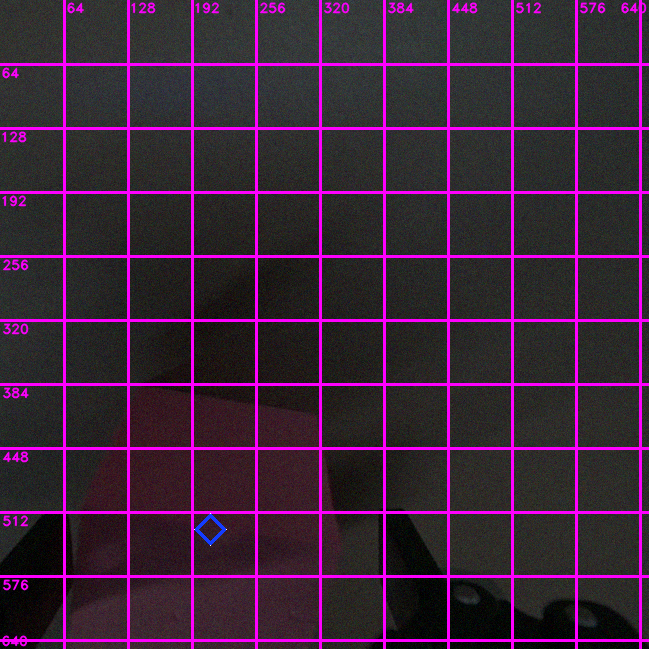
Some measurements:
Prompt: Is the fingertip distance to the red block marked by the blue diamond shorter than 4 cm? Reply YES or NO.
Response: NO

